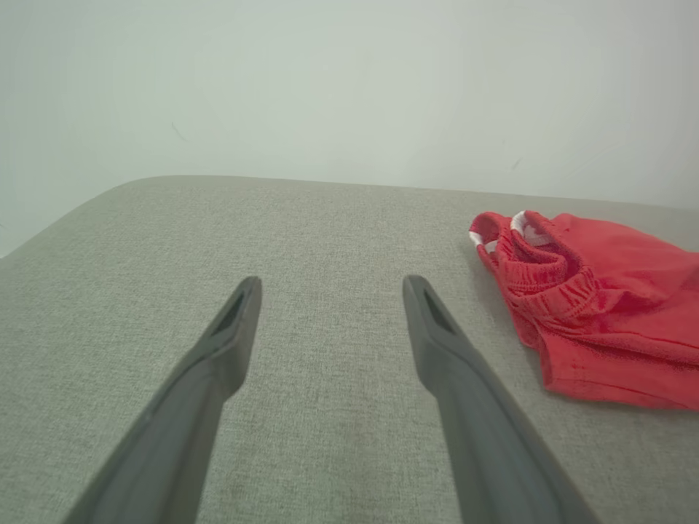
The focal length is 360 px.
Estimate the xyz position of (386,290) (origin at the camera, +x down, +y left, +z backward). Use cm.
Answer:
(2.1, -2.8, -26.5)

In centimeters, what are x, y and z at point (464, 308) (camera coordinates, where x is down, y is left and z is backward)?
(3.3, -8.2, -25.3)

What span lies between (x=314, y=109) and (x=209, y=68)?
180mm

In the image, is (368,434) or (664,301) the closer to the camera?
(368,434)

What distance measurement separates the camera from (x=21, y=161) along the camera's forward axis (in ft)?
2.070

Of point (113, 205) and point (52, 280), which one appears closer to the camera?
point (52, 280)

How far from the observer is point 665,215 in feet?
1.440

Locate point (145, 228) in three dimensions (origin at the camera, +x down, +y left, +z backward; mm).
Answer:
(-34, 202, -335)

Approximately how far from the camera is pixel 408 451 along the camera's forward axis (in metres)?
0.174

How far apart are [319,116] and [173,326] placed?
0.471m

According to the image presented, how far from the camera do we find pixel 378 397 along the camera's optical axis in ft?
0.641

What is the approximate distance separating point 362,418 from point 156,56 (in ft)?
2.089

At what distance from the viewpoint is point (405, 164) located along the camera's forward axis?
0.630m

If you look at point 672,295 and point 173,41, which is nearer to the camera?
point 672,295

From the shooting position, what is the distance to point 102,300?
0.797 feet

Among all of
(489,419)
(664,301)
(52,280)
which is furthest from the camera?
(52,280)

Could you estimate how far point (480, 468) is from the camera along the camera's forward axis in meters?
0.061

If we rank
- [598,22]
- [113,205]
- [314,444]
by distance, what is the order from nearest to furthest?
[314,444] < [113,205] < [598,22]

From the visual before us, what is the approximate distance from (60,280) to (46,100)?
53.0 centimetres

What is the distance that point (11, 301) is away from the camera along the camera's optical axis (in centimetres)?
24.3

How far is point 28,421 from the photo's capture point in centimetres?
16.7

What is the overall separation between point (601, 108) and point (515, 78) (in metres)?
0.153

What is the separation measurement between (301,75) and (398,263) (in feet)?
1.373
